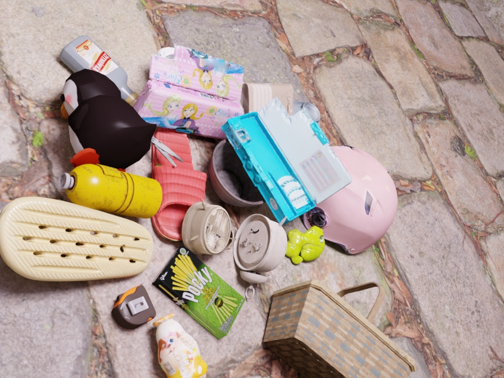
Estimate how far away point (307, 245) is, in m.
1.04
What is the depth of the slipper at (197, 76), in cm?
109.7
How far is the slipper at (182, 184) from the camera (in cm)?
94.6
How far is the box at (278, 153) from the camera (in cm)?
100.9
